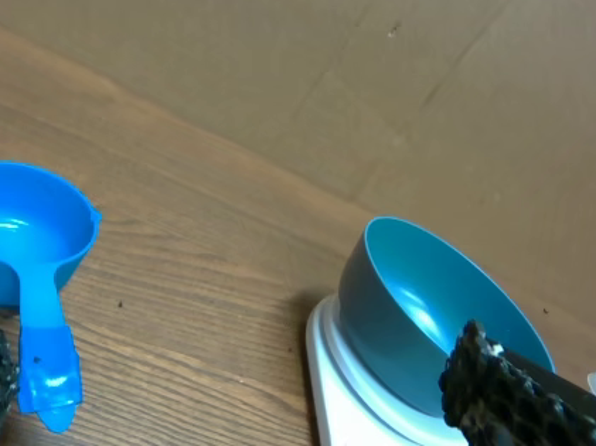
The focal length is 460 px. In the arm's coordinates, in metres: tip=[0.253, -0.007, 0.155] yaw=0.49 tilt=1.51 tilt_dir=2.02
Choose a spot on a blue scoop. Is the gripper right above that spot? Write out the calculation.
Blue scoop: pixel (19, 220)
Going straight down, the gripper lands: below the picture
Gap right in the picture ≈ -0.079 m
Gap up in the picture ≈ 0.186 m
Picture right, in the arm's axes = (cos(yaw), sin(yaw)) = (cos(0.49), sin(0.49)) = (0.882, 0.471)
Picture up, in the arm's axes = (-sin(yaw), cos(yaw)) = (-0.471, 0.882)
Move = gap right × picture right + gap up × picture up = -0.079 × (0.882, 0.471) + 0.186 × (-0.471, 0.882) = (-0.157, 0.127) m
Target = tip + move = (0.253, -0.007) + (-0.157, 0.127) = (0.096, 0.120) m
Length of the move = √((-0.157)² + 0.127²) = 0.202 m
Lined up (within 0.02 m)? 0.202 ≥ 0.02, so no
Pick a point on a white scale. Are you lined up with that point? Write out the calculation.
White scale: pixel (365, 418)
Going straight down, the gripper lands: below the picture
Gap right in the picture ≈ 0.183 m
Gap up in the picture ≈ 0.126 m
Picture right, in the arm's axes = (cos(yaw), sin(yaw)) = (cos(0.49), sin(0.49)) = (0.882, 0.471)
Picture up, in the arm's axes = (-sin(yaw), cos(yaw)) = (-0.471, 0.882)
Move = gap right × picture right + gap up × picture up = 0.183 × (0.882, 0.471) + 0.126 × (-0.471, 0.882) = (0.102, 0.197) m
Target = tip + move = (0.253, -0.007) + (0.102, 0.197) = (0.355, 0.190) m
Length of the move = √(0.102² + 0.197²) = 0.222 m
Lined up (within 0.02 m)? 0.222 ≥ 0.02, so no
